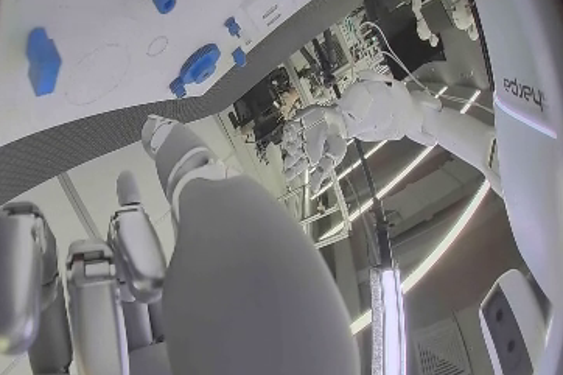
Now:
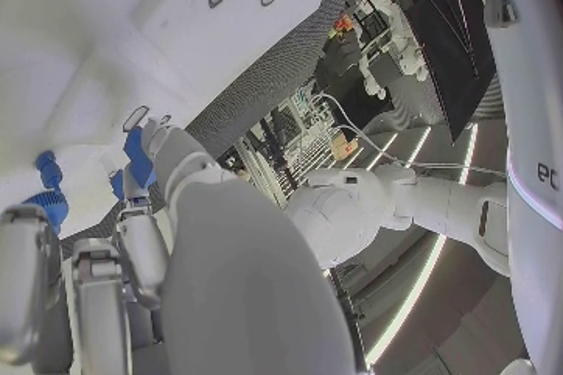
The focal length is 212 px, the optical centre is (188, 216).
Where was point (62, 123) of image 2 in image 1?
[247, 3]
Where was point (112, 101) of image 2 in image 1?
[266, 0]
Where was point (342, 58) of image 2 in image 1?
out of view
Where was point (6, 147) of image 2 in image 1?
[227, 5]
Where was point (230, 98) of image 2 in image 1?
[303, 14]
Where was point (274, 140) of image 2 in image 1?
[325, 59]
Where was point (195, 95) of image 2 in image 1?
[292, 6]
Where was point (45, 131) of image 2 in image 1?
[240, 4]
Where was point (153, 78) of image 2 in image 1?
out of view
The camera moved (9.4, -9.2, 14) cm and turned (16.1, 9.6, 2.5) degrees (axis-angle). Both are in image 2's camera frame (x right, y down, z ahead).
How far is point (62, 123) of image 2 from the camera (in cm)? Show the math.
Match in image 1: (247, 3)
Lens distortion: too large to triangulate
Estimated depth: about 10.3 cm
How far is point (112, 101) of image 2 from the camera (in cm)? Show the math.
Match in image 1: (266, 0)
Lens distortion: too large to triangulate
Estimated depth: about 11.7 cm
